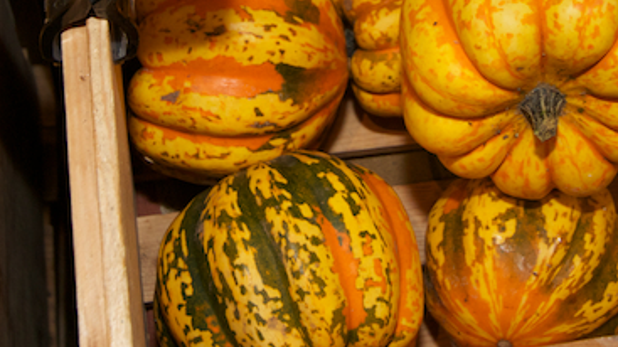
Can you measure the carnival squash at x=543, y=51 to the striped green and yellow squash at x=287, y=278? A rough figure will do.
My estimate is 0.16 m.
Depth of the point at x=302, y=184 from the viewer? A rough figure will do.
About 0.59 m from the camera.
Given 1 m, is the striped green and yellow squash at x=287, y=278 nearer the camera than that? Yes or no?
yes
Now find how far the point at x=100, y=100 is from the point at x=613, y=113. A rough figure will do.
approx 0.24 m
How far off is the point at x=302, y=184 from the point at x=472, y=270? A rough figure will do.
approx 0.10 m
